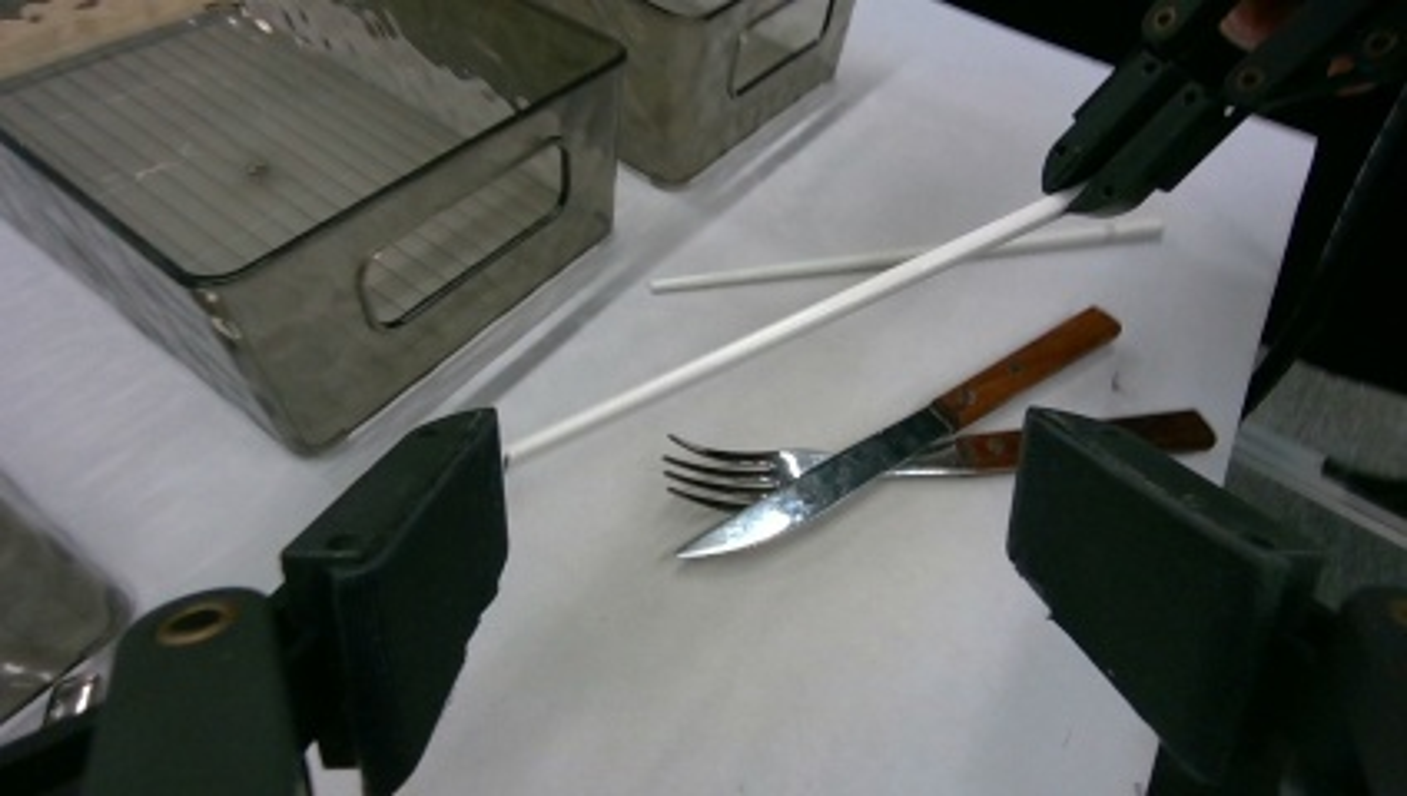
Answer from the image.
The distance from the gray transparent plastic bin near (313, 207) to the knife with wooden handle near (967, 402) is 26.0 cm.
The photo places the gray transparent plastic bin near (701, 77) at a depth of 28.2 cm.
